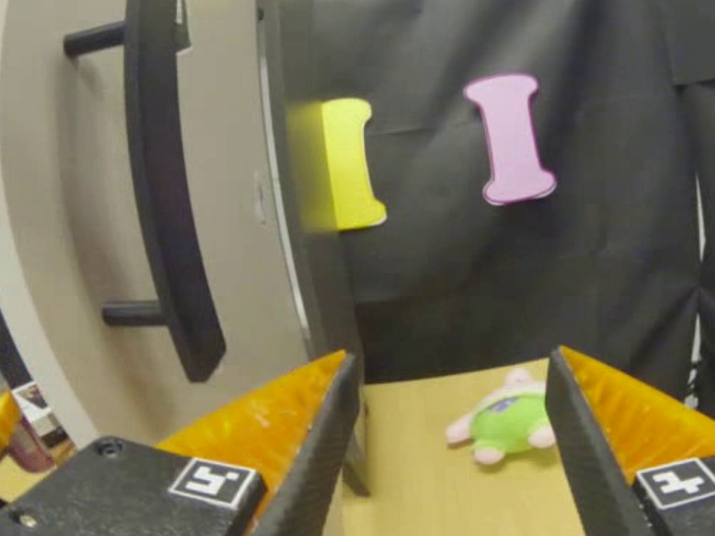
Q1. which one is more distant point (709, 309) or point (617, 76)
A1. Point (709, 309).

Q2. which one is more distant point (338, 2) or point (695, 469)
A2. Point (338, 2).

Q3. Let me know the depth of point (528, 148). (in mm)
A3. 959 mm.

